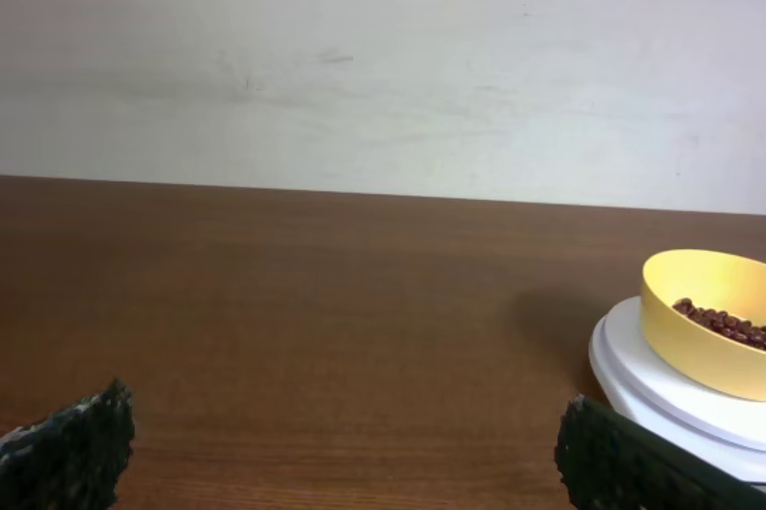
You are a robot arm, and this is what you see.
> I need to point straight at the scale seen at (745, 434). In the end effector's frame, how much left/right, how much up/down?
22.8 centimeters right and 13.7 centimeters down
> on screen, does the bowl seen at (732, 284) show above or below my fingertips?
above
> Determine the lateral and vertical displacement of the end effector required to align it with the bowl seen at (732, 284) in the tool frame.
28.2 centimeters right and 9.6 centimeters down
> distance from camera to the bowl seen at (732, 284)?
33.9 centimeters
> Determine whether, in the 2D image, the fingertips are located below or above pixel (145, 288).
below
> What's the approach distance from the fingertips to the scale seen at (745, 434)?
12.2 centimeters
